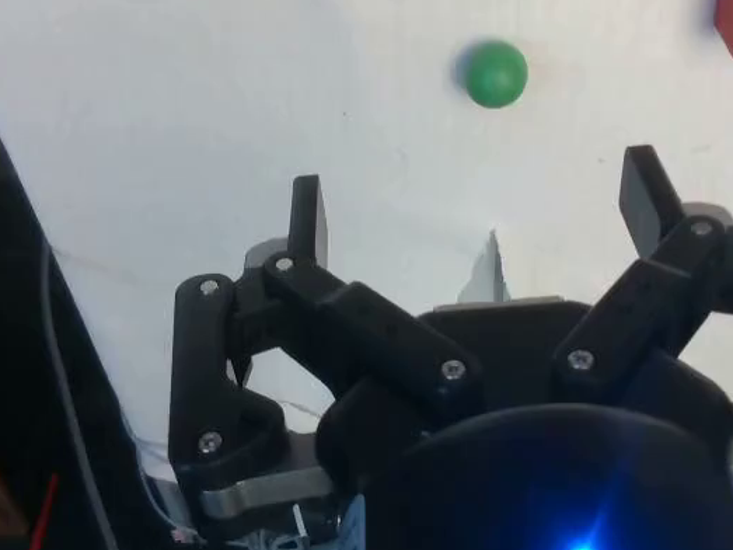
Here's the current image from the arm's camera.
Question: Point x=7, y=268 and point x=721, y=90: which one is nearer to the camera?
[A] point x=7, y=268 [B] point x=721, y=90
Answer: B

Question: Guess how far point x=58, y=115 is from the lens.
[A] 118 cm [B] 63 cm
Answer: B

Question: Of point x=126, y=25 and point x=552, y=230, which lies nearer to the camera?
[A] point x=126, y=25 [B] point x=552, y=230
Answer: A

Question: Where along the depth axis is point x=730, y=110, counting from the camera?
[A] 62 cm [B] 32 cm
Answer: A

Question: Please report the distance between the lens and point x=70, y=86.
[A] 34 cm [B] 19 cm [C] 112 cm [D] 61 cm
Answer: D

